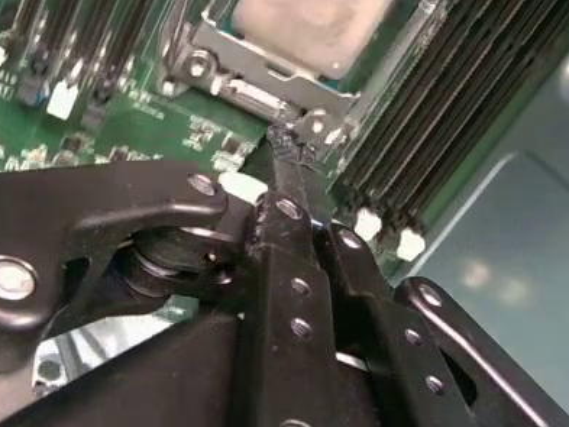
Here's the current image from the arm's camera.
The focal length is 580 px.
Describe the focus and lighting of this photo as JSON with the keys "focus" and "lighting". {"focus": "somewhat soft", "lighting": "bright enough to see clearly, with some shiny reflections"}
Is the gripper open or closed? The gripper looks closed, with its fingers brought together.
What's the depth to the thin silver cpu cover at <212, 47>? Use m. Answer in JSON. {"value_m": 0.181}
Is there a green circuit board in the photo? Yes, there is.
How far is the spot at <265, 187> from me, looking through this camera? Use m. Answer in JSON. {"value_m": 0.138}
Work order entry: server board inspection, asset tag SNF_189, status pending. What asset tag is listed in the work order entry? The asset tag listed is SNF_189.
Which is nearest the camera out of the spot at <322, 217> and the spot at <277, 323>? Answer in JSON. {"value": "spot at <277, 323>"}
